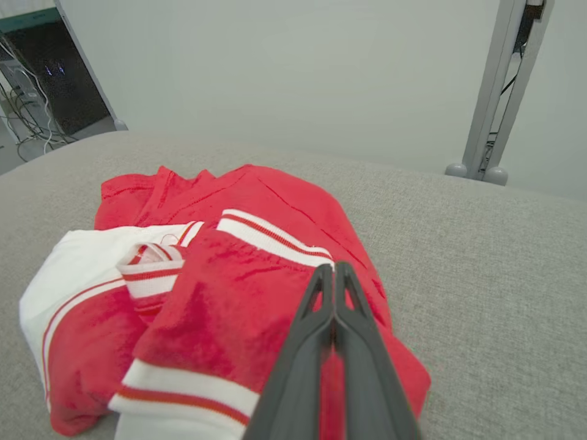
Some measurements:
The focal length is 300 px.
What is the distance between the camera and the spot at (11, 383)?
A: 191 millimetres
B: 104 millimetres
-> A
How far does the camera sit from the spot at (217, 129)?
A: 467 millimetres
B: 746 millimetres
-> B
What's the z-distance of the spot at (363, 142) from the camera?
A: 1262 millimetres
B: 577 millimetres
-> B
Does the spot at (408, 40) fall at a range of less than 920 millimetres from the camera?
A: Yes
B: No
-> A
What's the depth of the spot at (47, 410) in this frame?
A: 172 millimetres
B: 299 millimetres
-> A
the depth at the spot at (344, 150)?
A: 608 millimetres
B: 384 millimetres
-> A
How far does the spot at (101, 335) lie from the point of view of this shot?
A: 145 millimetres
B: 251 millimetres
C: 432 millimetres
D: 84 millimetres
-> A
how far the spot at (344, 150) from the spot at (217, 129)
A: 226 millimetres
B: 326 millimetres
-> B
